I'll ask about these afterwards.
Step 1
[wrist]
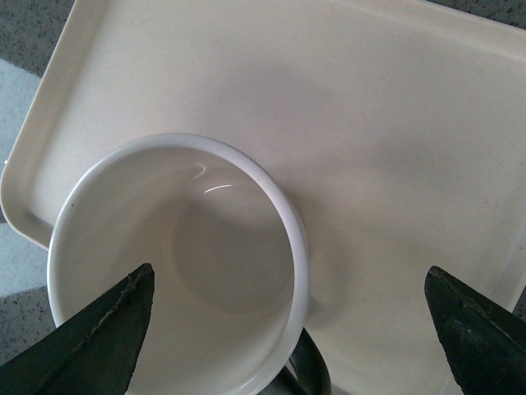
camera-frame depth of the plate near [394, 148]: 18.1 cm
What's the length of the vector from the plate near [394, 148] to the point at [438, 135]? 2.4 cm
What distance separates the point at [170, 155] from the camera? 12.5 cm
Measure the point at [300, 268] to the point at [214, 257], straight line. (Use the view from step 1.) 10.2 cm
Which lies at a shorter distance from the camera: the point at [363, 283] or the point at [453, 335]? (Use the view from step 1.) the point at [453, 335]
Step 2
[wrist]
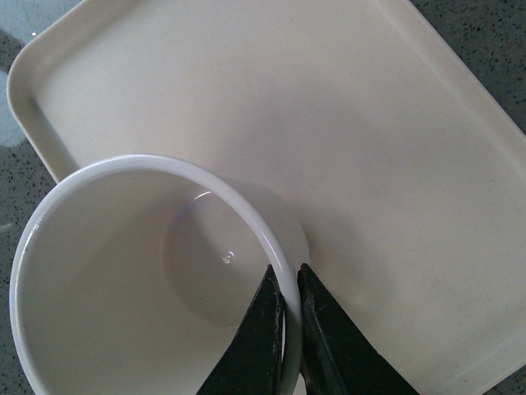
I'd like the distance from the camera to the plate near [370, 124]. 18.6 cm
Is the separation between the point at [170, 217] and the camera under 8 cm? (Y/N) N
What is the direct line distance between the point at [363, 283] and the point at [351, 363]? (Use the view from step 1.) 4.3 cm
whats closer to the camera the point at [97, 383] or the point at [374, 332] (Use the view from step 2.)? the point at [97, 383]
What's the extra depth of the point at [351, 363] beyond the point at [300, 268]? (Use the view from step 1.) 7.5 cm
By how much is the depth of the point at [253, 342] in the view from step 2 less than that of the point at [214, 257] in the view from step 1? 12.5 cm
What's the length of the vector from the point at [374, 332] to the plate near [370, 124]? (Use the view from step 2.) 11.5 cm
